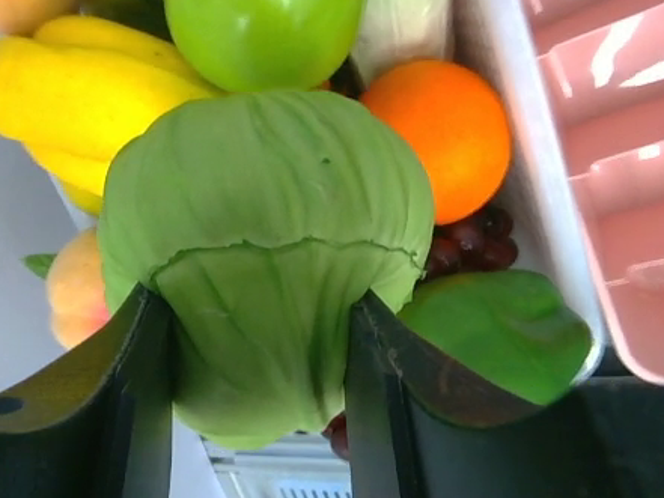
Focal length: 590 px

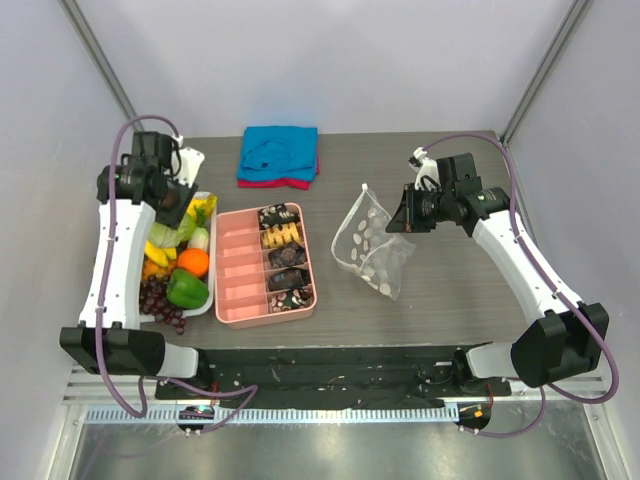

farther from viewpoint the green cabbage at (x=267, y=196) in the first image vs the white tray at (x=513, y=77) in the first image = the white tray
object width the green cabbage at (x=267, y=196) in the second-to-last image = 79 mm
